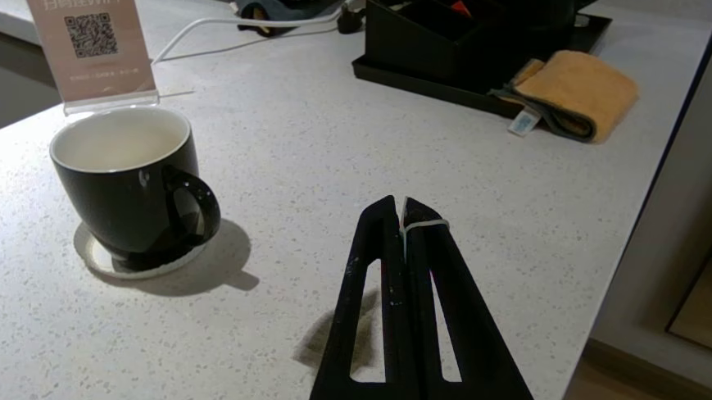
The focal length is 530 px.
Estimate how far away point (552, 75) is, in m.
0.59
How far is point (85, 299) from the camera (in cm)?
37.5
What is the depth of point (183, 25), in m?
0.79
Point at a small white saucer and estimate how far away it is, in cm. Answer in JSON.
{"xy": [96, 256], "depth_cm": 40.7}
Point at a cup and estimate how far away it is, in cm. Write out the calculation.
Position in the image: (143, 199)
Edge pixels: (108, 109), (169, 262)
Size in pixels = sqrt((169 - 108)^2 + (262 - 109)^2) = 165 px
Real size ≈ 11.9 cm
Depth = focal length * real size / size in pixels = 530 * 11.9 / 165 = 38.2 cm
